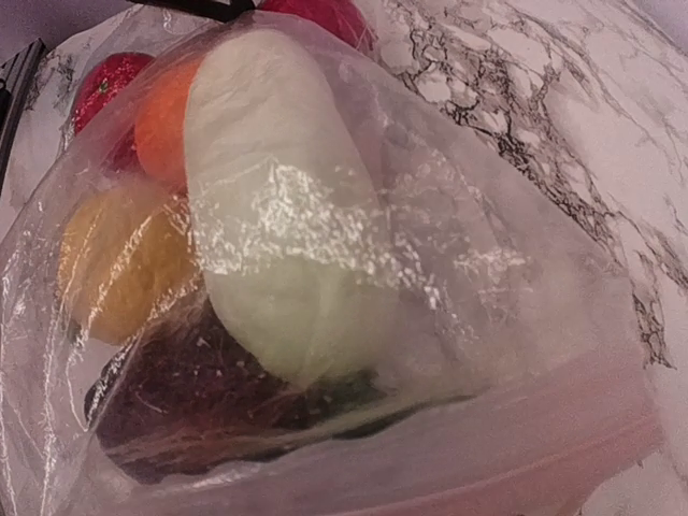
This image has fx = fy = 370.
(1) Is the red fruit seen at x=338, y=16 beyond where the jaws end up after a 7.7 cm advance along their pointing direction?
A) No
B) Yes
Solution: B
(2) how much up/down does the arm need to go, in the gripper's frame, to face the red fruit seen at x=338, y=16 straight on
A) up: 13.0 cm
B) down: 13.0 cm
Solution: A
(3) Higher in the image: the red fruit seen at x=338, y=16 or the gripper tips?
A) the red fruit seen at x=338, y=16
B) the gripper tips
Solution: A
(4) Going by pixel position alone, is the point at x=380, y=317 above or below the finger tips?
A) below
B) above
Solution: B
